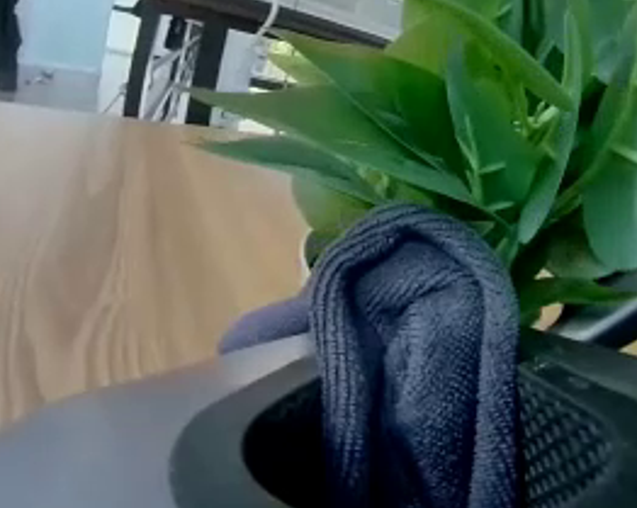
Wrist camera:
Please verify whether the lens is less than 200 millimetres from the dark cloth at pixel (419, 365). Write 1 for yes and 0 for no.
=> 1
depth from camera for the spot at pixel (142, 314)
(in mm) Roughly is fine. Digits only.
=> 250
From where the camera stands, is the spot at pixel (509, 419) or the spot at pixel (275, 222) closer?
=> spot at pixel (509, 419)
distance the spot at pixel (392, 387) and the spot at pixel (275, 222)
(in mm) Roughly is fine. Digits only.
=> 322
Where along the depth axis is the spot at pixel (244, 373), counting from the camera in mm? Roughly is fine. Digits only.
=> 93
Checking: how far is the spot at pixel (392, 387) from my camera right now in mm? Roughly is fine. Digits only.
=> 95
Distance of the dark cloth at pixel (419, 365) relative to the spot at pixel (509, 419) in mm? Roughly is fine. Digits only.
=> 26
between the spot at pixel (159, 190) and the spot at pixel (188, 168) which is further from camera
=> spot at pixel (188, 168)
